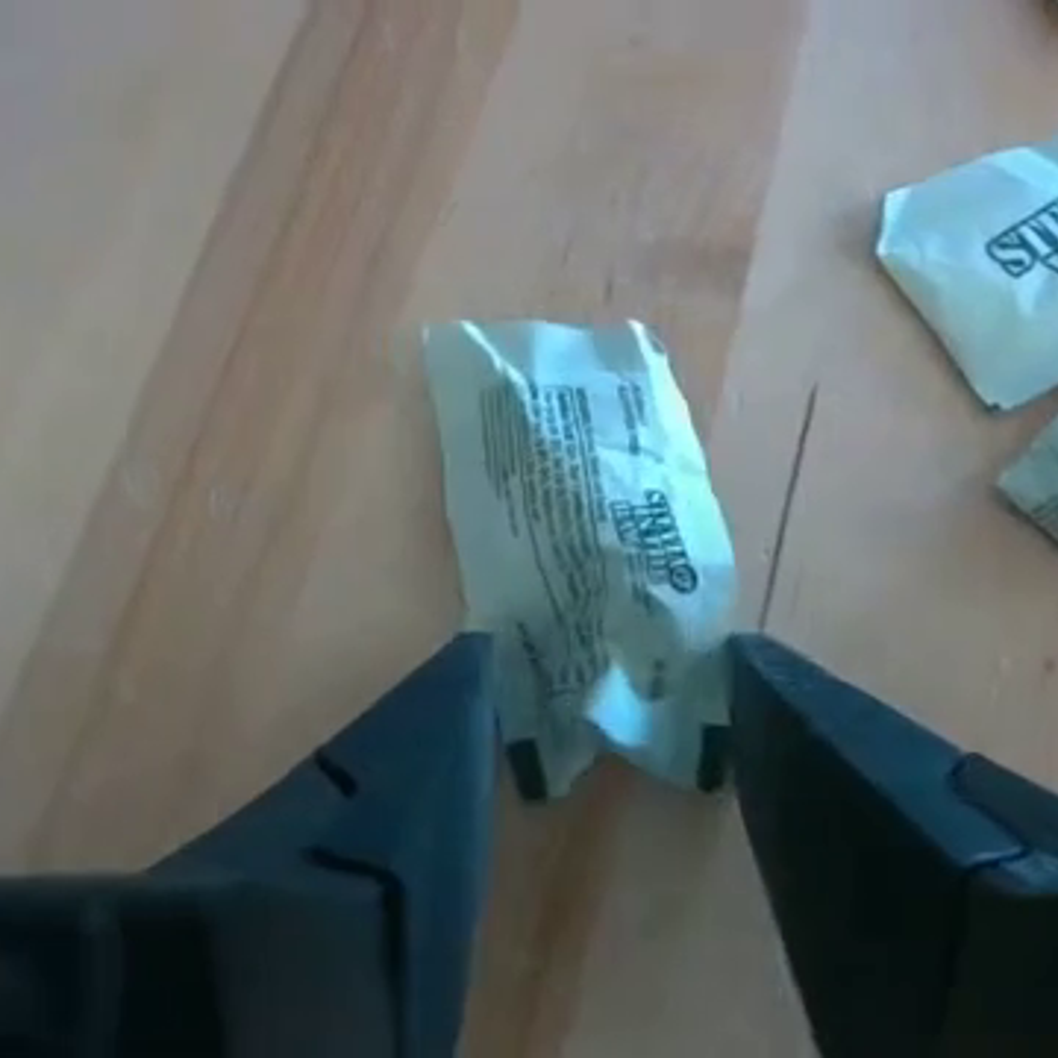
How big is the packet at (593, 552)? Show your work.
Actual span ~ 5.4 cm
Opposite edges: (555, 325), (628, 760)
Span in the image = sqrt((628 - 555)**2 + (760 - 325)**2) = 441 px
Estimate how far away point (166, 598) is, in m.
0.114
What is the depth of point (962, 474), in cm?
11.9
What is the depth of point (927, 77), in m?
0.140
